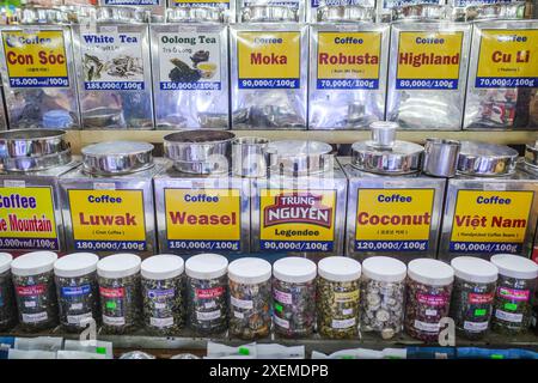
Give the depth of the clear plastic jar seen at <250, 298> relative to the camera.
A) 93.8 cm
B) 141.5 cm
B
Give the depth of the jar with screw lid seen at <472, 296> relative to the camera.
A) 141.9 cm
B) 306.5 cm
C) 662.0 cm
A
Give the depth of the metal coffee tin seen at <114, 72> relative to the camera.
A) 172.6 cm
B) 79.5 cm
A
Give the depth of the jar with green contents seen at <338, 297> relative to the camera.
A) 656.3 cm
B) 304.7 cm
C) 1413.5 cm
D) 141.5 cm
D
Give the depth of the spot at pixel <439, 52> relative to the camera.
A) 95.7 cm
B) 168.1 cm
B
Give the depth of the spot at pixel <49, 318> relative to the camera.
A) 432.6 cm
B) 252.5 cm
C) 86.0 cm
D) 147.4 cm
D
